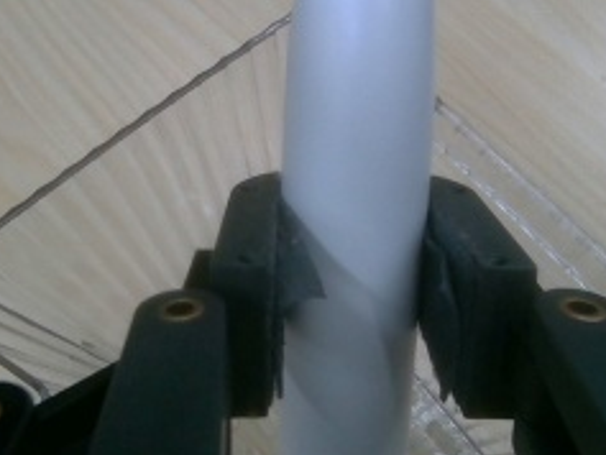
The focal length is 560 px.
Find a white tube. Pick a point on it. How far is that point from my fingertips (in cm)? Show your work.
Where the fingertips would meet: at (339, 213), depth: about 11.2 cm
White tube: at (359, 85), depth: about 8.3 cm
Ahead = object depth - fingertip depth = 8.3 - 11.2 = -2.9 cm
Right of the fingertips: about 0.1 cm
Down from the fingertips: about -2.1 cm
Straight-line distance = sqrt(ahead^2 + right^2 + down^2) = sqrt((-2.9)^2 + 0.1^2 + (-2.1)^2) = 3.6 cm
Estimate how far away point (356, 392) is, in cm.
9.2
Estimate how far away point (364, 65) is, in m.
0.083
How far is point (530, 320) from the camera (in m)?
0.070
